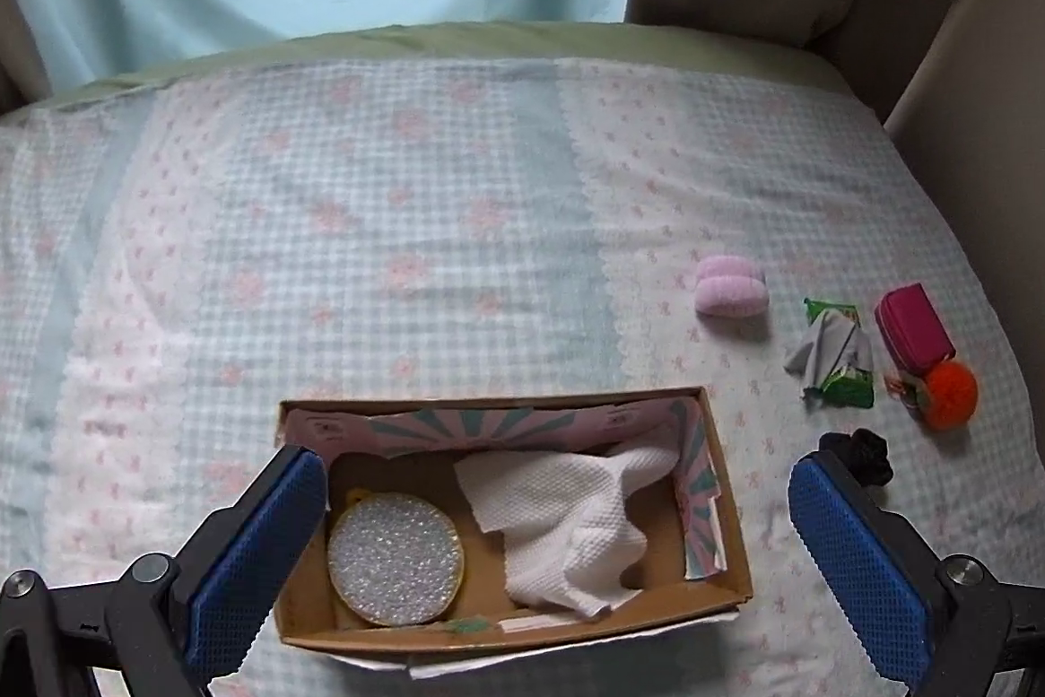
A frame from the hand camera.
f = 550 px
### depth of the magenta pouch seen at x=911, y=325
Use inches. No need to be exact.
21 inches

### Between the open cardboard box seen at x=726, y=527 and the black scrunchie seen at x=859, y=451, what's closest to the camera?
The open cardboard box

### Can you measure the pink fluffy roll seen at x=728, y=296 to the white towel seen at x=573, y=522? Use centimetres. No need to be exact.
27 centimetres

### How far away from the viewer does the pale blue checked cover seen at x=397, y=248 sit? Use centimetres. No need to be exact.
54 centimetres

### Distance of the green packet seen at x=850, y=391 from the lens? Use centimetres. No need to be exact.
50 centimetres

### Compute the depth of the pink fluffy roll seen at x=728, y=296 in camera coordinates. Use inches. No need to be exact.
20 inches

